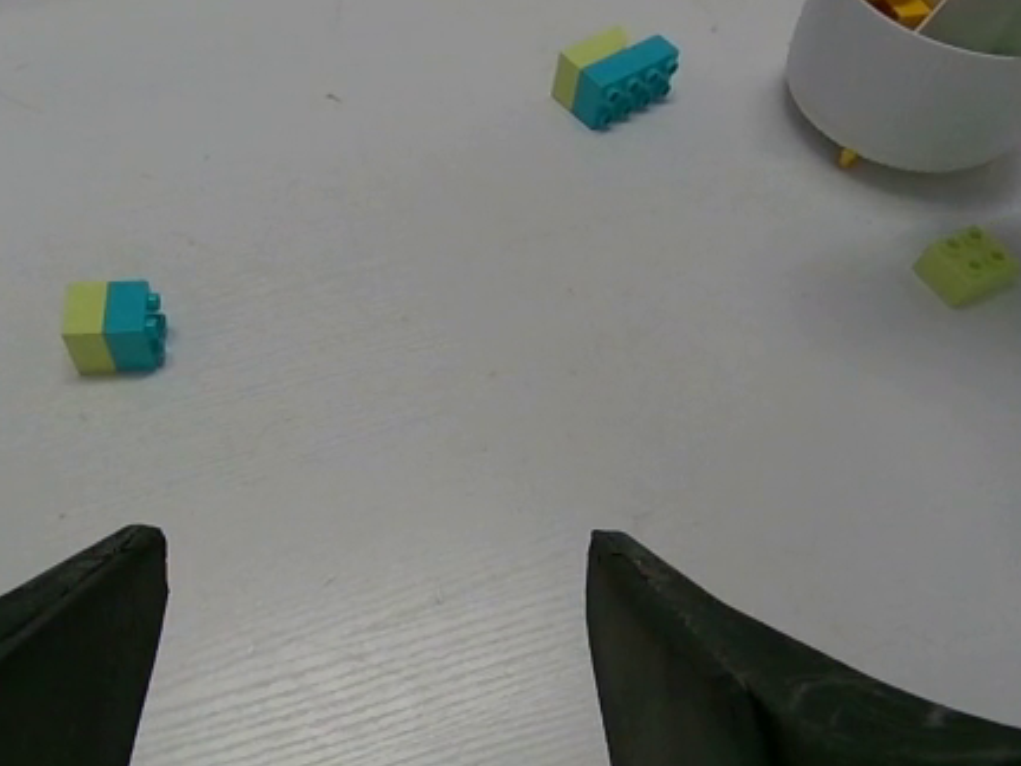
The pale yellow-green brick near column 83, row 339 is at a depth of 44 cm.
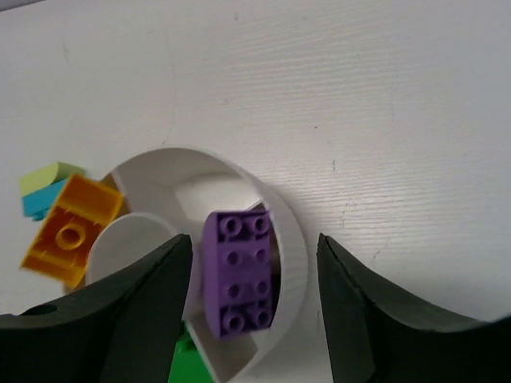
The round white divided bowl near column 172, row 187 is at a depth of 30 cm.
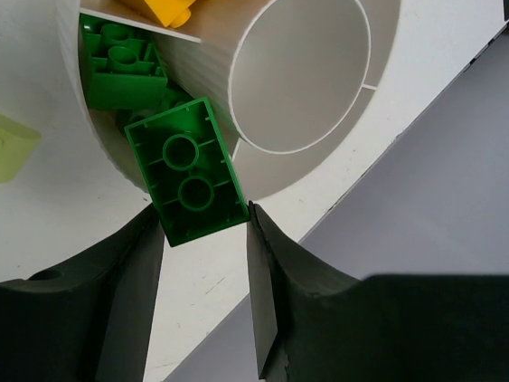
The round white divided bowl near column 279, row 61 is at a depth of 15 cm.
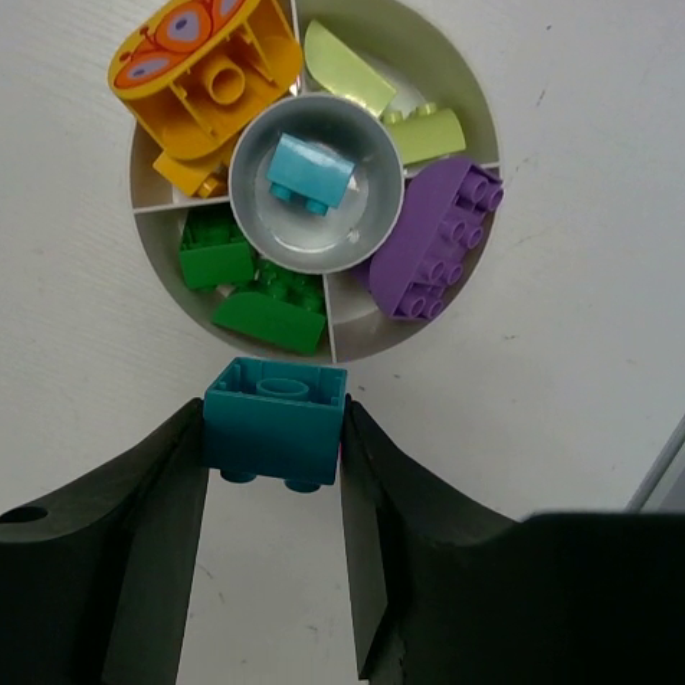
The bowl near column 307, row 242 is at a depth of 23 cm.
